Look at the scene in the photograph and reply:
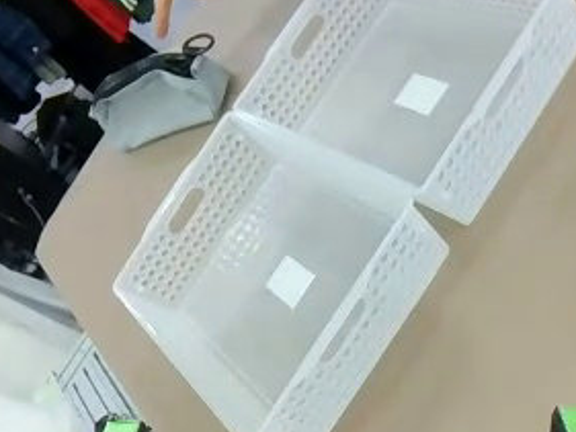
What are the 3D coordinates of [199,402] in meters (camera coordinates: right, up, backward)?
(-0.083, -0.173, -0.676)

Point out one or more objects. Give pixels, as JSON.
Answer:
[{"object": "baskets", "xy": [361, 150]}]

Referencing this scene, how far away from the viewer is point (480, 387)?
1.596ft

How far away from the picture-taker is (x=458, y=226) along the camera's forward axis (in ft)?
1.864

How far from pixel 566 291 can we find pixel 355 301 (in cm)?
14.5

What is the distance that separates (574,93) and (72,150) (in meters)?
3.374

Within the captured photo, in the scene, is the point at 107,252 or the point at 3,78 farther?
the point at 3,78

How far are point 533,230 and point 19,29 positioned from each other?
173.9 cm

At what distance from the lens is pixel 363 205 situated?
64.7cm

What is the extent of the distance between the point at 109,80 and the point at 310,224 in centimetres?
41.0

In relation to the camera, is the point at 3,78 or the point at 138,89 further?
the point at 3,78

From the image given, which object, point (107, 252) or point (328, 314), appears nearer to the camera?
point (328, 314)

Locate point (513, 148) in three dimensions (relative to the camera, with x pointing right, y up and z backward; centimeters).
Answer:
(17.4, 5.3, -55.6)

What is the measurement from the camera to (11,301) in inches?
87.86

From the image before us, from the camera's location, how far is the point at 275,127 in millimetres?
661

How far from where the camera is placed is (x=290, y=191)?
728mm

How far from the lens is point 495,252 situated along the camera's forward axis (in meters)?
0.531

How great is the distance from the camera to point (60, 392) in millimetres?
1110
